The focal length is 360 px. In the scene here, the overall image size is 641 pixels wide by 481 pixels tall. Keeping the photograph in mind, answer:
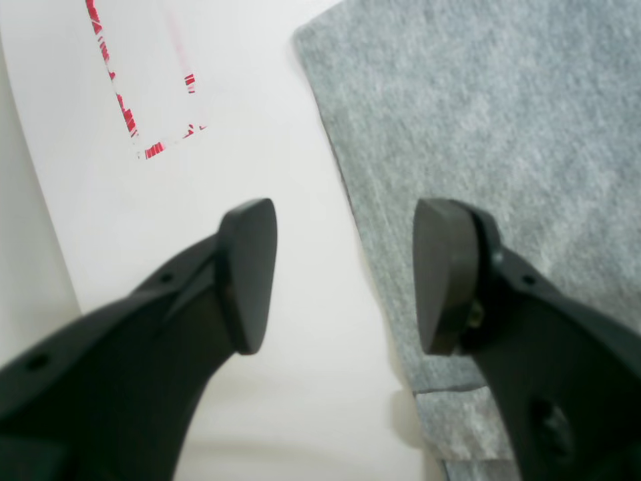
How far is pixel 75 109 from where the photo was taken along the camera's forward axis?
14.62 inches

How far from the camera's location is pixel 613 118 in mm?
165

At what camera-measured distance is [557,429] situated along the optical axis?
63mm

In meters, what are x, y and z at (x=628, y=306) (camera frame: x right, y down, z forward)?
(0.156, 0.033, 0.168)

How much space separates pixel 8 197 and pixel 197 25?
30.1cm

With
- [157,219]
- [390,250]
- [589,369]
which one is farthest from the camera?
[157,219]

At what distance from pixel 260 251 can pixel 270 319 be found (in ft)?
0.611

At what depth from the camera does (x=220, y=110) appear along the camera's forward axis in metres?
0.284

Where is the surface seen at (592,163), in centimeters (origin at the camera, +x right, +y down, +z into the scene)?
(13.7, -3.9, 17.1)

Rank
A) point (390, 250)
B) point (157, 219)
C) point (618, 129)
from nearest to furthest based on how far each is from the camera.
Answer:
point (618, 129), point (390, 250), point (157, 219)

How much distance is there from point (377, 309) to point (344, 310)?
0.080 ft

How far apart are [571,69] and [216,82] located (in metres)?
0.235

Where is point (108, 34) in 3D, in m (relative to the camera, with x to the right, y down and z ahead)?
(-0.185, -0.181, 0.337)

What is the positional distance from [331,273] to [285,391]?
10.6cm

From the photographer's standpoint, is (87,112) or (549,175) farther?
(87,112)

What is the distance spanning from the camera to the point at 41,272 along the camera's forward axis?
0.419m

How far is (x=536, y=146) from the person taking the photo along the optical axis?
0.598ft

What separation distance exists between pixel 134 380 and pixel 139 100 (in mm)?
320

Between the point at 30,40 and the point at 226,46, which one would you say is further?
the point at 30,40

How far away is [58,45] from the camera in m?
0.375

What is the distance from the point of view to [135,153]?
336 mm

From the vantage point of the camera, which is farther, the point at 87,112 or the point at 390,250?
the point at 87,112

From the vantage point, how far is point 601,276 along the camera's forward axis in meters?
0.172
